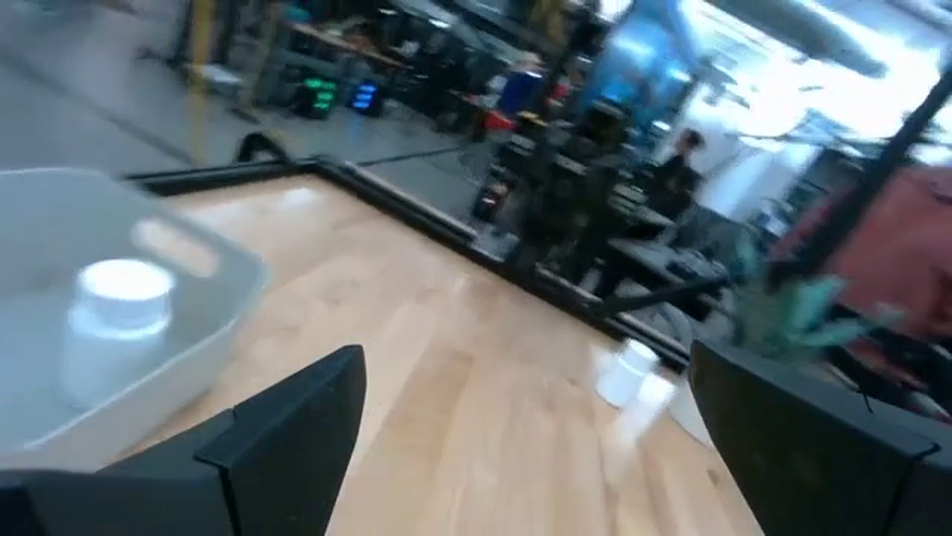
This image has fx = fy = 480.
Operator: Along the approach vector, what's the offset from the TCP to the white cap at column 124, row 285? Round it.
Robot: 12 centimeters
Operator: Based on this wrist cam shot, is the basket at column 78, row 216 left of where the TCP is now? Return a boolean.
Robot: true
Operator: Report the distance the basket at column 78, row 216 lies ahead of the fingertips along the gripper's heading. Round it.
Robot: 19 centimeters
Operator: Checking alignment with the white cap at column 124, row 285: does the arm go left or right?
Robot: left
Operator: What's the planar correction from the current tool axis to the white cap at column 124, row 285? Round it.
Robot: 18 centimeters left / 3 centimeters down
